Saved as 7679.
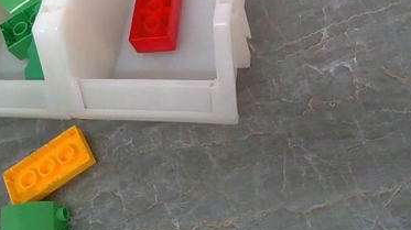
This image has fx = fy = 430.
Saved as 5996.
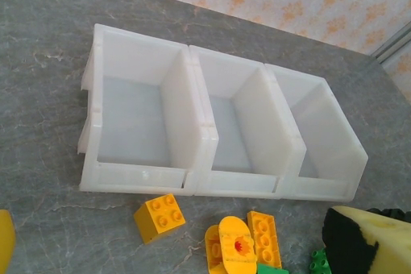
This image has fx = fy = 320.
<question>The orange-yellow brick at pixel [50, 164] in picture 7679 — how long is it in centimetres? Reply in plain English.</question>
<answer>It's 6.7cm long.</answer>
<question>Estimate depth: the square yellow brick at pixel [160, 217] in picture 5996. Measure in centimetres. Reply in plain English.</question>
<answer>I'd estimate 29.7cm.</answer>
